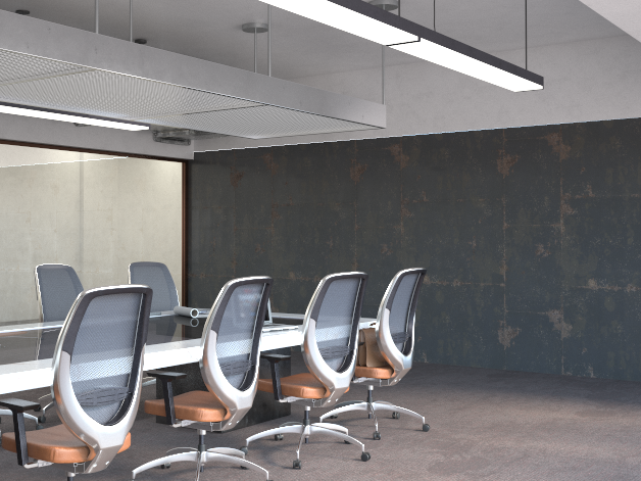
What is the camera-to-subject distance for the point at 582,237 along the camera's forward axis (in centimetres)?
928

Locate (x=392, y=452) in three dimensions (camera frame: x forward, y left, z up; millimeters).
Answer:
(5856, -454, -1352)

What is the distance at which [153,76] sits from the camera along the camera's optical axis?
524cm

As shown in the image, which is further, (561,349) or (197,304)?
(197,304)

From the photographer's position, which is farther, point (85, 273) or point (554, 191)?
point (85, 273)

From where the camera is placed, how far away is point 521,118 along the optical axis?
961cm

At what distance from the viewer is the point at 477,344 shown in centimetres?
988

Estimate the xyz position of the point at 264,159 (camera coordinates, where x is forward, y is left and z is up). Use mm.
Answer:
(11378, 703, 1017)

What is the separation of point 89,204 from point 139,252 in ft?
3.39

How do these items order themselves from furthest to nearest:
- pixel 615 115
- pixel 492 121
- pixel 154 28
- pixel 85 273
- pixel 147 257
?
pixel 147 257 → pixel 85 273 → pixel 492 121 → pixel 615 115 → pixel 154 28

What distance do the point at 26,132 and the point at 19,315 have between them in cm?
200

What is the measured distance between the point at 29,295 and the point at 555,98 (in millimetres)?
5996

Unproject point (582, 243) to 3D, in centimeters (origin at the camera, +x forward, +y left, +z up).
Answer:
(928, -260, -3)

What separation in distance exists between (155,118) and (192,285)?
522cm

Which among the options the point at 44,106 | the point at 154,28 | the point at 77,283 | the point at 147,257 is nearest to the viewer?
the point at 44,106

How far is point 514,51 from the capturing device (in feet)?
31.6

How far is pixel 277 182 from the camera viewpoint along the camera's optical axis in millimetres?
11276

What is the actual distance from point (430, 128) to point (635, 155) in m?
2.20

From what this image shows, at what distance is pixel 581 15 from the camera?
27.0 feet

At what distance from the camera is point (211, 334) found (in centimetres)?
471

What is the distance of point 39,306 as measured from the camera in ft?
22.6

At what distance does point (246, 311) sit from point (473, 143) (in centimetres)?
550
